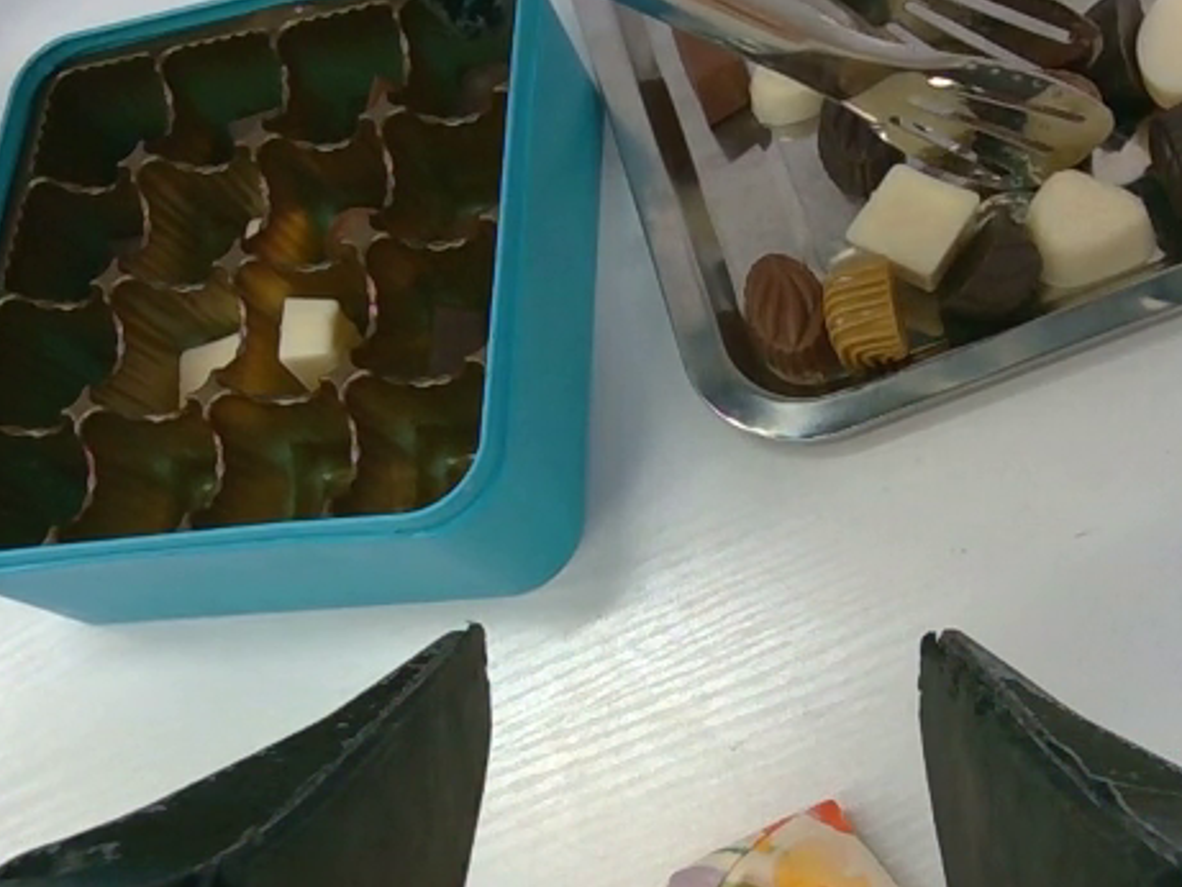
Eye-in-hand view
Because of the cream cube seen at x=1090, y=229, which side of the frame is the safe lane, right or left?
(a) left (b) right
a

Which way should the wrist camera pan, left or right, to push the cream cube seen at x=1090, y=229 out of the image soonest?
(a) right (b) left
b

